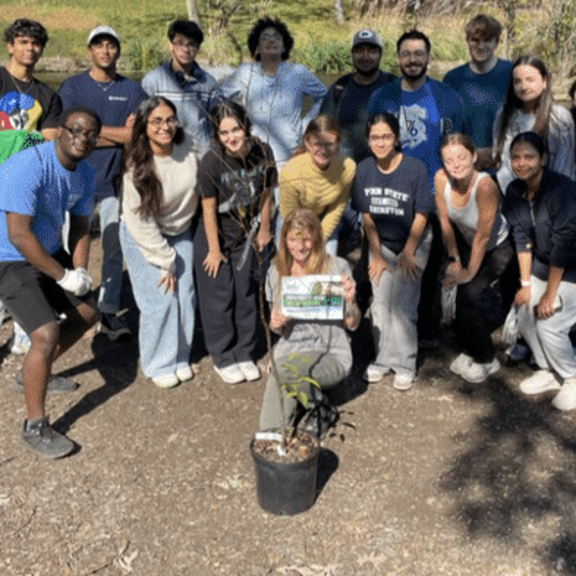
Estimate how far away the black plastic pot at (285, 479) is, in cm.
339.8
